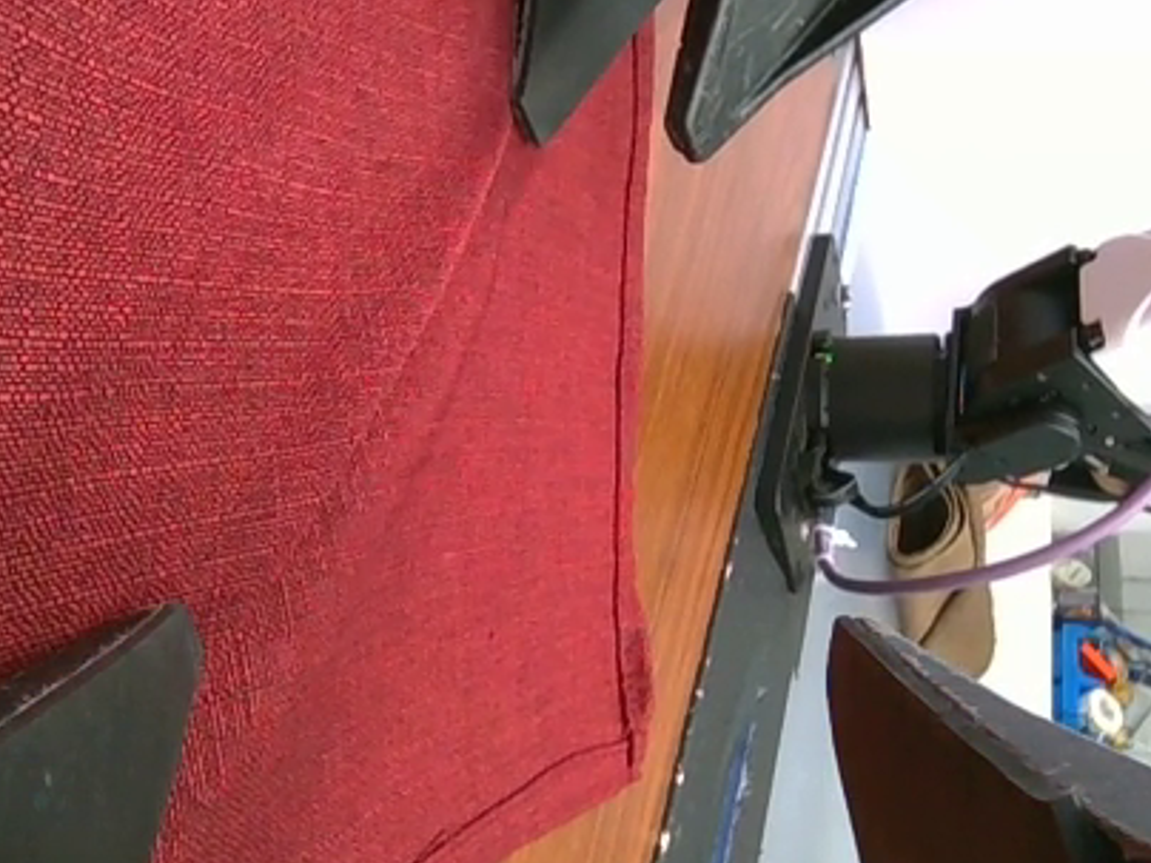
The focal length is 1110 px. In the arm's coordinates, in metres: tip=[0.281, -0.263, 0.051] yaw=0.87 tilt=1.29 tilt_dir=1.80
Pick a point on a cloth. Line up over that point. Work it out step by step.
Cloth: pixel (206, 246)
Going straight down, the gripper lands at: (245, 619)
Gap right in the image ~ -0.007 m
Gap up in the image ~ 0.055 m
Image right, in the arm's axes = (cos(yaw), sin(yaw)) = (cos(0.87), sin(0.87)) = (0.645, 0.764)
Image up, in the arm's axes = (-sin(yaw), cos(yaw)) = (-0.764, 0.645)
Move = gap right * image right + gap up * image up = -0.007 * (0.645, 0.764) + 0.055 * (-0.764, 0.645) = (-0.047, 0.030) m
New position = tip + move = (0.281, -0.263) + (-0.047, 0.030) = (0.234, -0.233) m
Length of the move = sqrt((-0.047)**2 + 0.030**2) = 0.056 m
Lined up before the move (within 0.02 m)? 0.056 >= 0.02, so no
